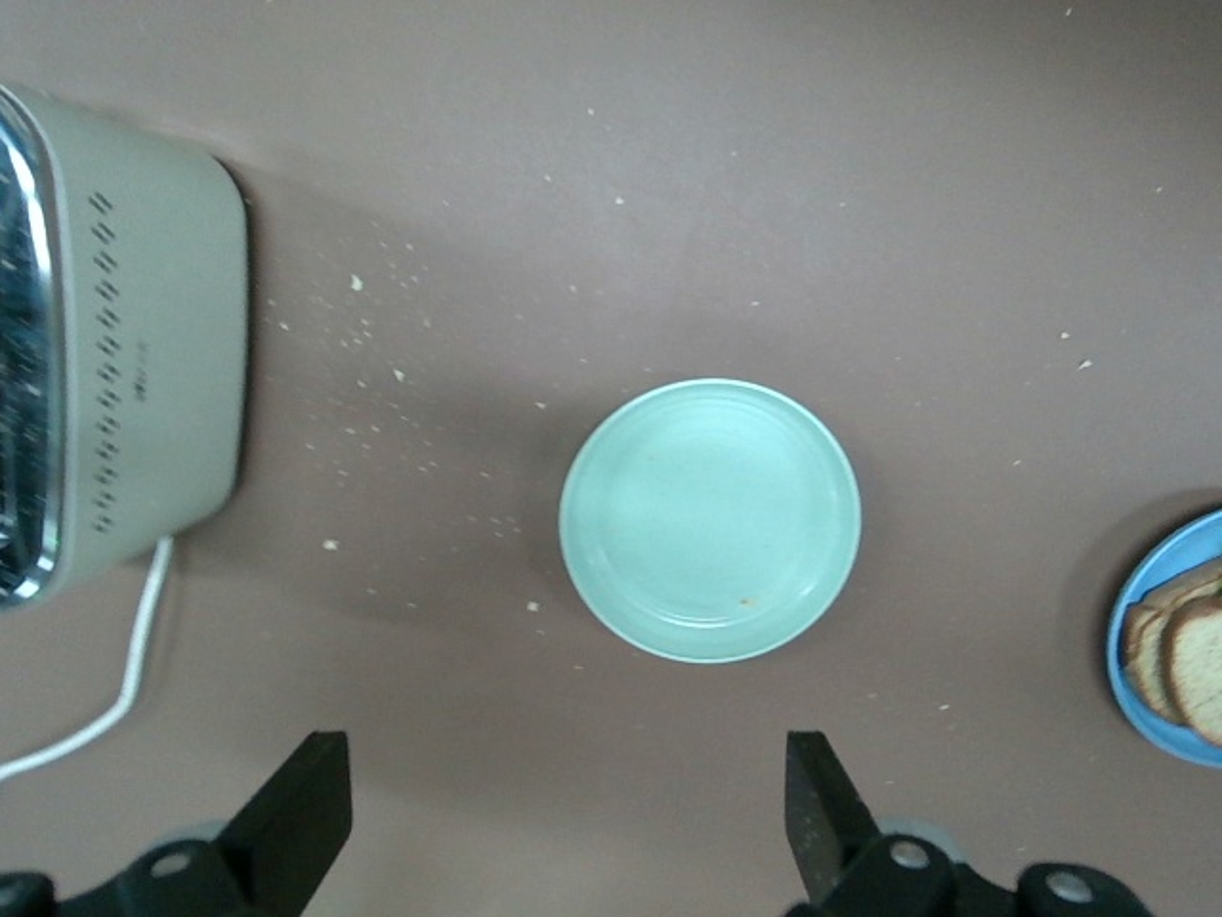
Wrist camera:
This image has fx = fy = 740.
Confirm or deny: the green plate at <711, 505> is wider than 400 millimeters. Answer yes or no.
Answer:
no
